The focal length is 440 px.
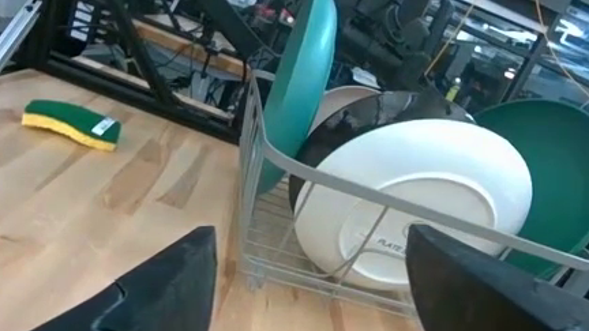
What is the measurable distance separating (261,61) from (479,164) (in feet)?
1.465

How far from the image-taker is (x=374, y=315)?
1.444 ft

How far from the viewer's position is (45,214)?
377mm

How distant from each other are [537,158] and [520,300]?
1.573 feet

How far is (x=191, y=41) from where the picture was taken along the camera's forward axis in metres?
1.952

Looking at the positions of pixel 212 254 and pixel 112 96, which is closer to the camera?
pixel 212 254

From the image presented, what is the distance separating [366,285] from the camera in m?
0.433

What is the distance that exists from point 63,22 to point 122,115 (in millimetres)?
187

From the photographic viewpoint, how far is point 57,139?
51.2 centimetres

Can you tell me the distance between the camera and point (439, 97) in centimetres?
43.5

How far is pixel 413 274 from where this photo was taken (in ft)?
0.339

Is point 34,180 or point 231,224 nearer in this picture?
point 34,180

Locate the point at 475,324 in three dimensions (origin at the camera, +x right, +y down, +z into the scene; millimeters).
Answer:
(32, 28, 78)

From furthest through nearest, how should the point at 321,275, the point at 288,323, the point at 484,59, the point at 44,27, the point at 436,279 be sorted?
the point at 484,59 > the point at 44,27 > the point at 321,275 > the point at 288,323 > the point at 436,279

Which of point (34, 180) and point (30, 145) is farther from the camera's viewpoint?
point (30, 145)

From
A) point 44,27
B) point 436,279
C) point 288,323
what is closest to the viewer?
point 436,279

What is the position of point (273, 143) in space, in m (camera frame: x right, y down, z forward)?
(-0.020, -0.020, 0.412)

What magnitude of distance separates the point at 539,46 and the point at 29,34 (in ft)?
15.535

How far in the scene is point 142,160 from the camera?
55.3 centimetres

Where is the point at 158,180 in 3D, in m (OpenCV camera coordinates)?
(-0.160, 0.018, 0.519)

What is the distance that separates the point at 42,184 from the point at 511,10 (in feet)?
15.920

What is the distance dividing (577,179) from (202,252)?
1.495 feet

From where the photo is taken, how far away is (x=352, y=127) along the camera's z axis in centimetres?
40.8
